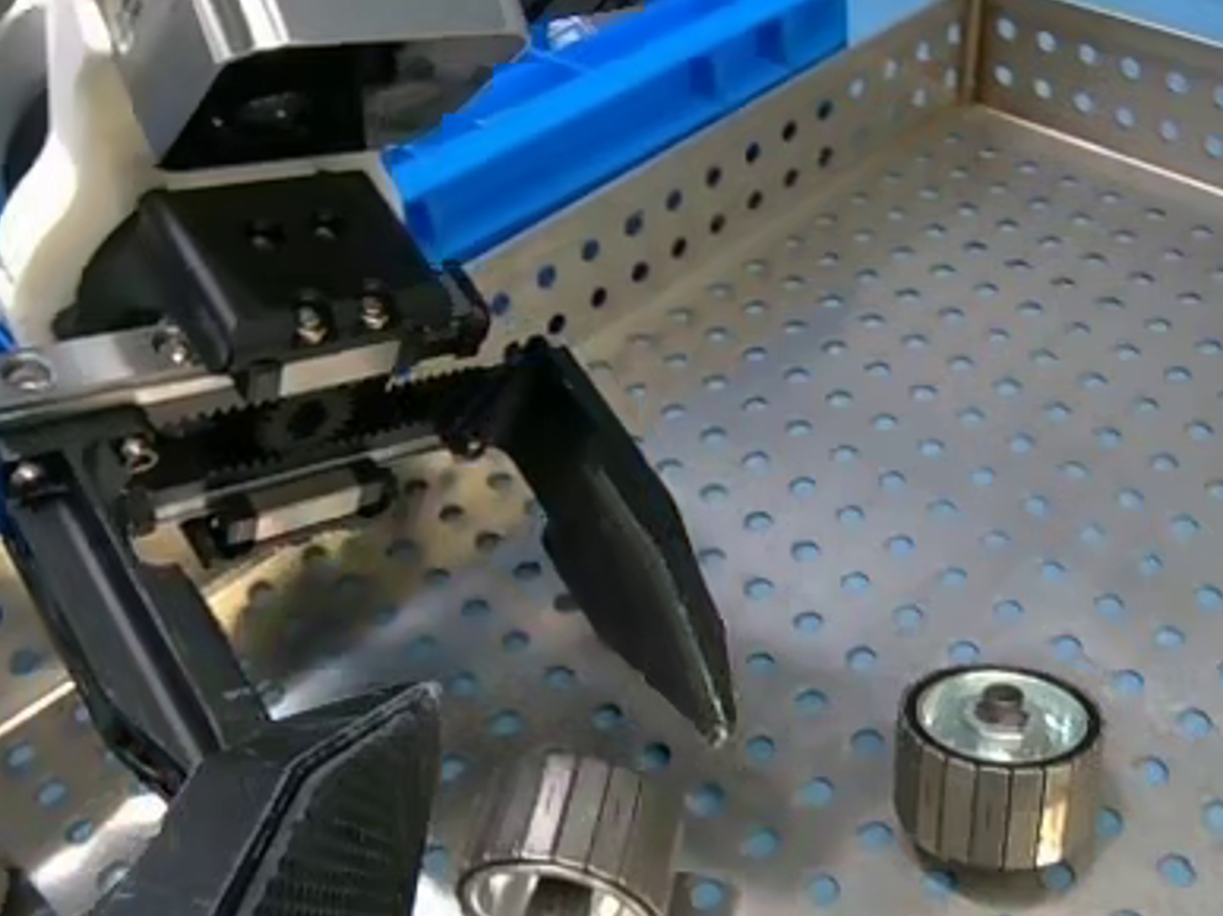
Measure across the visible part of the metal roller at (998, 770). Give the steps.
Physical span ≈ 3.3 cm
Edges: (895, 770), (1095, 770)
Span in the image = 1095 − 895 = 200 px
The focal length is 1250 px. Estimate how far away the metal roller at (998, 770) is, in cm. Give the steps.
Depth = focal length × physical span ÷ span in the image = 1250 × 3.3 ÷ 200 = 20.6 cm
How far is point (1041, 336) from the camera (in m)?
0.317
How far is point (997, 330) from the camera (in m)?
0.321
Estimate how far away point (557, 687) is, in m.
0.257
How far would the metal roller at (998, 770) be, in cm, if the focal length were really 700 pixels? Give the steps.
Depth = focal length × physical span ÷ span in the image = 700 × 3.3 ÷ 200 = 11.6 cm
